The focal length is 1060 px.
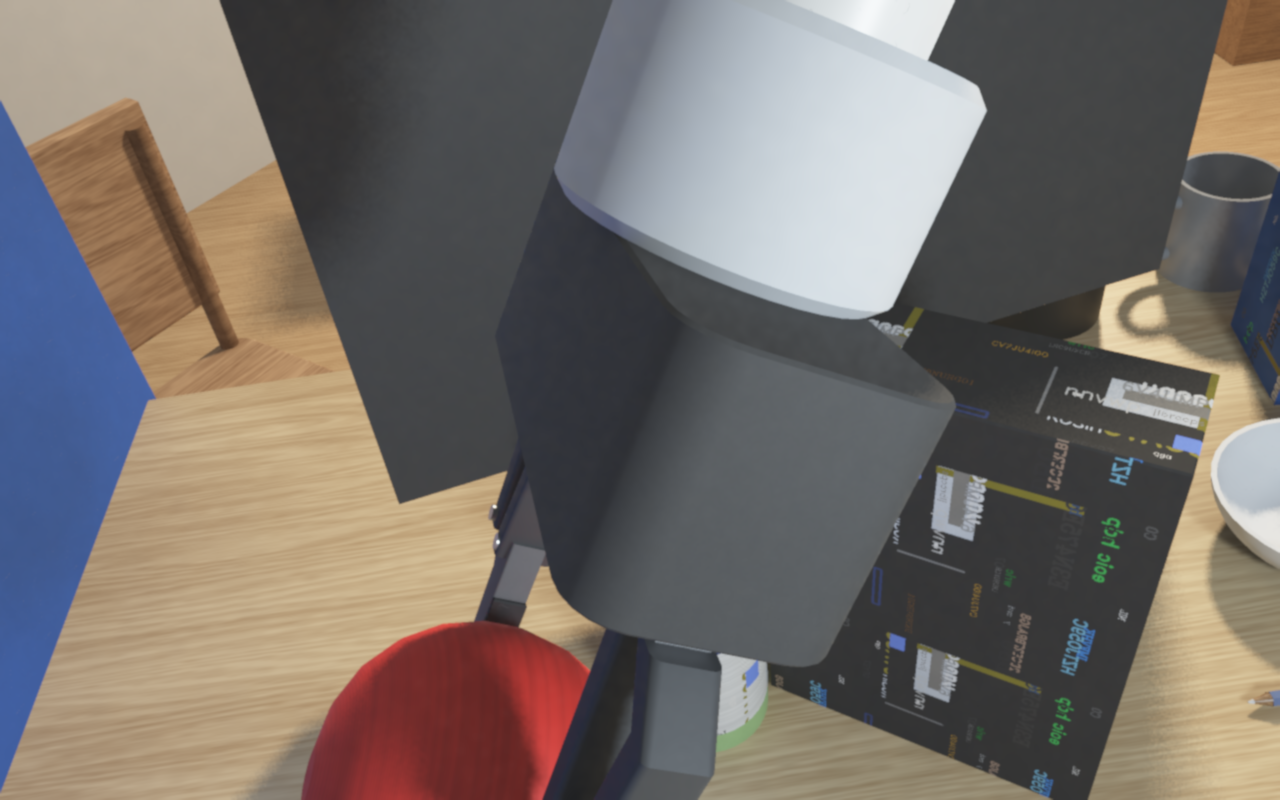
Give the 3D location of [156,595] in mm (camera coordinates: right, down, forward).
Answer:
(-301, 122, 660)

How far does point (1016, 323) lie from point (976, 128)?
1.994 ft

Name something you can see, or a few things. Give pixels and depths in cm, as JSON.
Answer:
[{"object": "box", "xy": [1019, 553], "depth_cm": 41.4}]

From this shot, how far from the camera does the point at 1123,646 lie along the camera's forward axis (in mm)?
417

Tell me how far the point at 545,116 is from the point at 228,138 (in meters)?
2.81

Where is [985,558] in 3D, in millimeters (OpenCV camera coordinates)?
(139, 64, 426)

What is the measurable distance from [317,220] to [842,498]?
1.229ft

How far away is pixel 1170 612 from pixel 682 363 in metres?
0.52

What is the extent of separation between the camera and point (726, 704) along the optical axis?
51.4cm

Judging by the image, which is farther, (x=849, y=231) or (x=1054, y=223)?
(x=1054, y=223)

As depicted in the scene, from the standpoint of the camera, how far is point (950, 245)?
0.61 m

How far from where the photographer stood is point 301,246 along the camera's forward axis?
8.987ft

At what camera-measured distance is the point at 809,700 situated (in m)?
0.55

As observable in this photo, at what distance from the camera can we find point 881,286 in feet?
0.62

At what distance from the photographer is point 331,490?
2.352ft

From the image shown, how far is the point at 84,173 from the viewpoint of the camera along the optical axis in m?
1.35

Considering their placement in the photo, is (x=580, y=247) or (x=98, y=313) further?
(x=98, y=313)

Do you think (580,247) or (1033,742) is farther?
(1033,742)
